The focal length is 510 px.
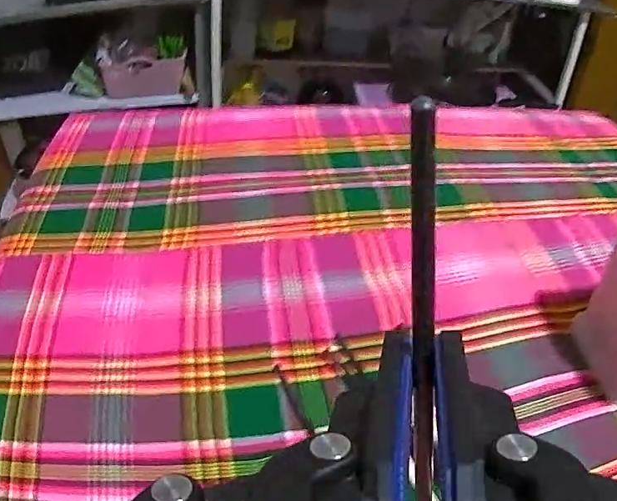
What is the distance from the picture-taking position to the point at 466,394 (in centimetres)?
9.3

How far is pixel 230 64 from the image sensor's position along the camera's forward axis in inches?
58.27

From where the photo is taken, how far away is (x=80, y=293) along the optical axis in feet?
1.24

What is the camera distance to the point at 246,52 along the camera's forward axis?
1477 mm

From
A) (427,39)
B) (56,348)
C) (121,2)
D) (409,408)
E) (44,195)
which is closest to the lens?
(409,408)

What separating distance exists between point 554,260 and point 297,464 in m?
0.40

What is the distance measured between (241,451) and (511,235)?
304 mm

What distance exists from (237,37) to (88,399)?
1331 millimetres

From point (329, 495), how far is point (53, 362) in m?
0.32

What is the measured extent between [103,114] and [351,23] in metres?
1.10

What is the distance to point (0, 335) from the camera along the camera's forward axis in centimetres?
33.9

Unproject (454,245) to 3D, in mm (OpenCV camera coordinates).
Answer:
(125, -4, 429)

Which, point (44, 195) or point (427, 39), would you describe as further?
point (427, 39)

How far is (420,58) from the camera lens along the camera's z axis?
151.6 cm

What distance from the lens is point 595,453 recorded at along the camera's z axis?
10.95 inches

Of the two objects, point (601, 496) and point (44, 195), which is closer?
point (601, 496)

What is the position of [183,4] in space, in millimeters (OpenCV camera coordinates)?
(-322, -563, 1090)

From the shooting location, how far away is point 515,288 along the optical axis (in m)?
0.39

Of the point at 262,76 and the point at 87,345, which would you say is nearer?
the point at 87,345

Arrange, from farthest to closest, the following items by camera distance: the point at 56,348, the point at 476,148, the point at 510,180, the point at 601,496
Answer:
the point at 476,148 > the point at 510,180 > the point at 56,348 > the point at 601,496

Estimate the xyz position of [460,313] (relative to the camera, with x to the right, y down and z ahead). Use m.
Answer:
(0.113, 0.049, 0.373)

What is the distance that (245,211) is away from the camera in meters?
0.46

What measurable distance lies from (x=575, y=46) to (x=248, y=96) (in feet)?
3.30
